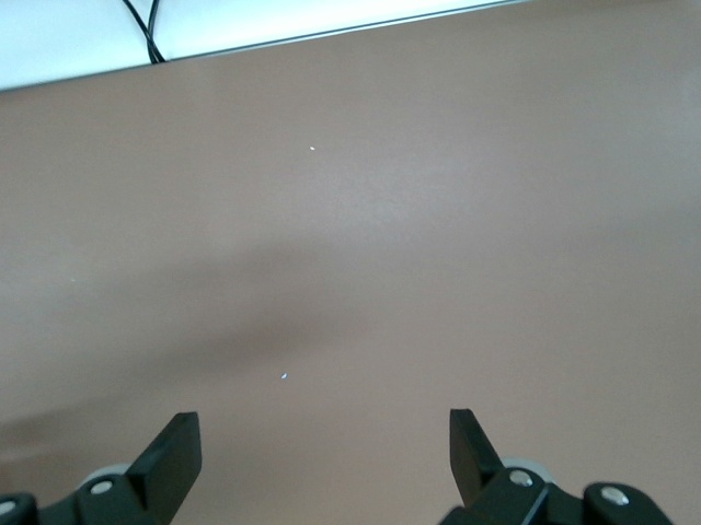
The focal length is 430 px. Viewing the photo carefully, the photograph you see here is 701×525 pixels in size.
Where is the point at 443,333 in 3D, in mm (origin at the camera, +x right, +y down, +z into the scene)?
(121, 93, 573)

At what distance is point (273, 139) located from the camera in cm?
53.3

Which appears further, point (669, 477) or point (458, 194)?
point (669, 477)

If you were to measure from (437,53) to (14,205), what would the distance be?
1.841 feet

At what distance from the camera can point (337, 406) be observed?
571mm

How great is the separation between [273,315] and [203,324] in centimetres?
9.1

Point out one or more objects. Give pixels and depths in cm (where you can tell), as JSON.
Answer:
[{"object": "black cable", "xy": [150, 42]}, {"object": "pale strip", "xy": [66, 38], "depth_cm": 48.4}]

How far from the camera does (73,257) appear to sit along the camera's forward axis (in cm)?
52.8

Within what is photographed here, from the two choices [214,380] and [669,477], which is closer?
[214,380]

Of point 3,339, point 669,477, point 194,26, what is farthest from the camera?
point 669,477

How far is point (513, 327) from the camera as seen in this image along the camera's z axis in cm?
58.0

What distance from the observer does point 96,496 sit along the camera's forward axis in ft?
0.33

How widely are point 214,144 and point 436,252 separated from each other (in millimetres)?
316

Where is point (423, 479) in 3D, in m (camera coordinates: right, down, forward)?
(0.098, 0.302, 0.590)

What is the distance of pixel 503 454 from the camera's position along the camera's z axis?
59.5 centimetres

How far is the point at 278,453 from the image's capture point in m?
0.57

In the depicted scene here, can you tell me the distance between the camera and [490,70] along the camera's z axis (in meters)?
0.55

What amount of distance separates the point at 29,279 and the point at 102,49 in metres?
0.30
